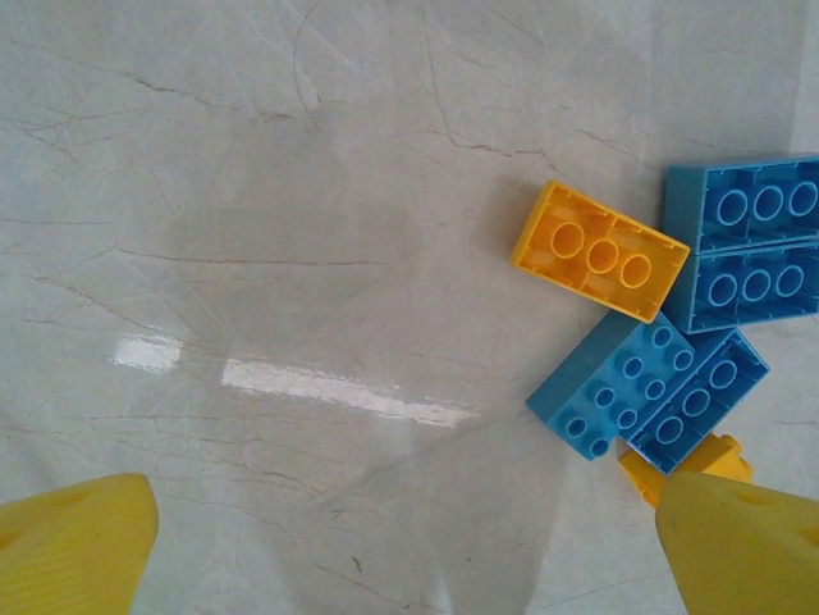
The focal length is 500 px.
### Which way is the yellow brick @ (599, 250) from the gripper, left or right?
right

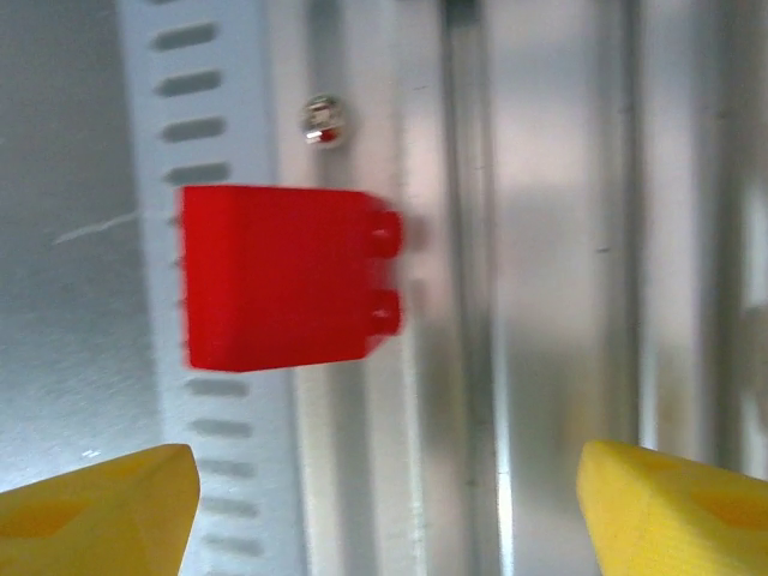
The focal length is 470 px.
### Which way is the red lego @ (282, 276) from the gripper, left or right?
left

